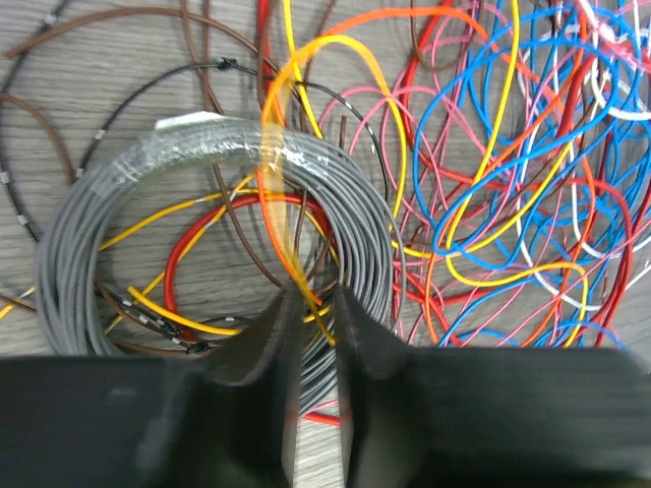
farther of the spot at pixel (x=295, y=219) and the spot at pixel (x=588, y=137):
the spot at pixel (x=588, y=137)
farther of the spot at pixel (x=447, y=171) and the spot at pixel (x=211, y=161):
the spot at pixel (x=447, y=171)
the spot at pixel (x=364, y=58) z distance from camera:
6.0 inches
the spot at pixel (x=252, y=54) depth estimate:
5.4 inches
